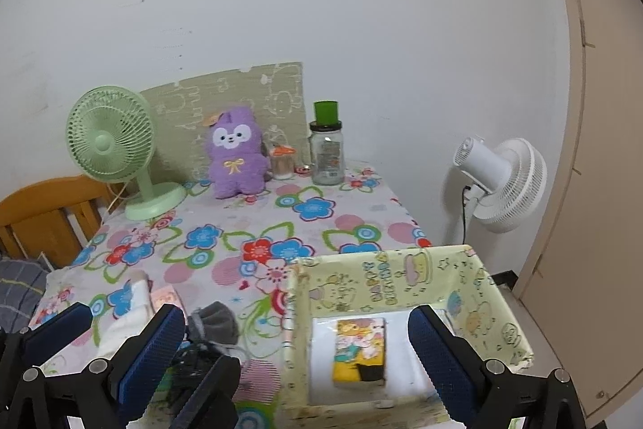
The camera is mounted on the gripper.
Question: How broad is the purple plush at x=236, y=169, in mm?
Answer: 124 millimeters, roughly.

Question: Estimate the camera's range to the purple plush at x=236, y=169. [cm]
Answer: Somewhere near 59.1 centimeters.

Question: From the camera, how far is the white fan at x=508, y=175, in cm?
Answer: Close to 56.6 centimeters.

